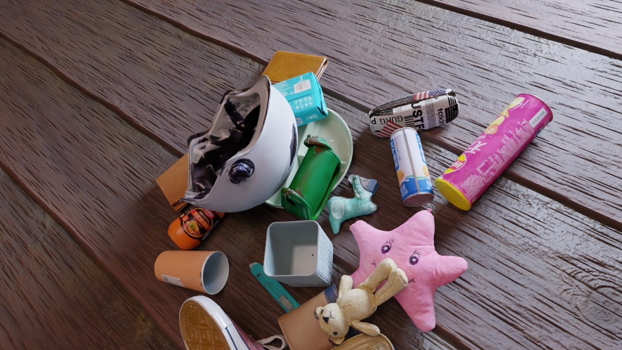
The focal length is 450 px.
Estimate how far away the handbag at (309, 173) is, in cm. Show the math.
Edge pixels: (324, 139), (290, 212)
Actual span: about 14.0 cm
Span in the image = sqrt((324 - 290)^2 + (212 - 139)^2) = 81 px
Depth = focal length * actual span / span in the image = 450 * 14.0 / 81 = 77.8 cm
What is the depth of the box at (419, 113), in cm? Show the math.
Edge pixels: (369, 123), (458, 103)
Actual span: about 17.0 cm
Span in the image = sqrt((458 - 369)^2 + (123 - 103)^2) = 91 px
Depth = focal length * actual span / span in the image = 450 * 17.0 / 91 = 84.1 cm
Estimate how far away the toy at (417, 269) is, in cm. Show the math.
Edge pixels: (422, 210), (423, 331)
Actual span: about 19.4 cm
Span in the image = sqrt((423 - 422)^2 + (331 - 210)^2) = 121 px
Depth = focal length * actual span / span in the image = 450 * 19.4 / 121 = 72.1 cm
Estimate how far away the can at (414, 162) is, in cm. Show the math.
Edge pixels: (402, 127), (419, 206)
Actual span: about 14.2 cm
Span in the image = sqrt((419 - 402)^2 + (206 - 127)^2) = 81 px
Depth = focal length * actual span / span in the image = 450 * 14.2 / 81 = 78.9 cm
